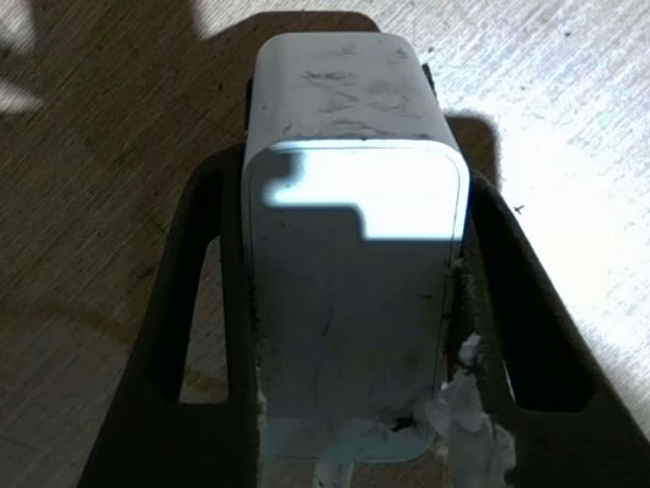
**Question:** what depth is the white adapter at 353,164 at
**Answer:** 10cm

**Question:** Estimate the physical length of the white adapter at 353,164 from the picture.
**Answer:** 7cm

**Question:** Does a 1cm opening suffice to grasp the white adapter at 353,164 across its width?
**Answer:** No

